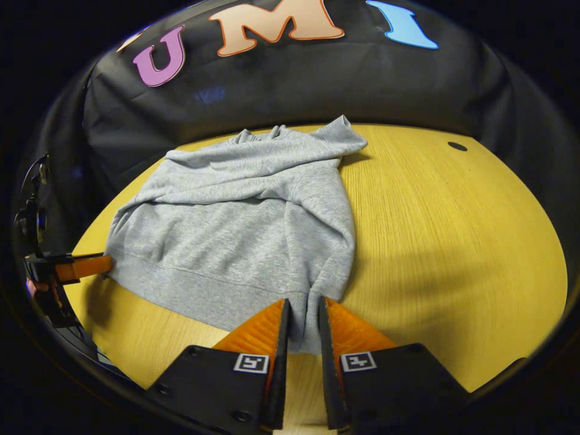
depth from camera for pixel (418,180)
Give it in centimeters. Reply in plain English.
It's about 24.4 cm away.
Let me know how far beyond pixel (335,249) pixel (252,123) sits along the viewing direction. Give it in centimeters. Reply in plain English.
It's 38.3 cm deeper.
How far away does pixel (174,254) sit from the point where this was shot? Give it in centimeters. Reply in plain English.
Around 21.2 cm.
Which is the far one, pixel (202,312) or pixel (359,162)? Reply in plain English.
That would be pixel (359,162).
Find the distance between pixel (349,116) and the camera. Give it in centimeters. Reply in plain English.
Roughly 48.5 cm from the viewpoint.
